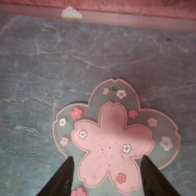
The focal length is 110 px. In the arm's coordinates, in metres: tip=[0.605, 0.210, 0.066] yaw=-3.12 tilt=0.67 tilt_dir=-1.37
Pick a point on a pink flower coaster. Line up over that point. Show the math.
Pink flower coaster: at (112, 144)
Spot straight below the gripper: (111, 151)
Gap right in the picture ≈ 0.001 m
Gap up in the picture ≈ 0.008 m
Picture right, in the arm's axes = (cos(yaw), sin(yaw)) = (cos(-3.12), sin(-3.12)) = (-1.000, -0.022)
Picture up, in the arm's axes = (-sin(yaw), cos(yaw)) = (0.022, -1.000)
Move = gap right × picture right + gap up × picture up = 0.001 × (-1.000, -0.022) + 0.008 × (0.022, -1.000) = (-0.001, -0.008) m
New position = tip + move = (0.605, 0.210) + (-0.001, -0.008) = (0.604, 0.202) m
Length of the move = √((-0.001)² + (-0.008)²) = 0.008 m
Lined up already (within 0.02 m)? 0.008 < 0.02, so yes
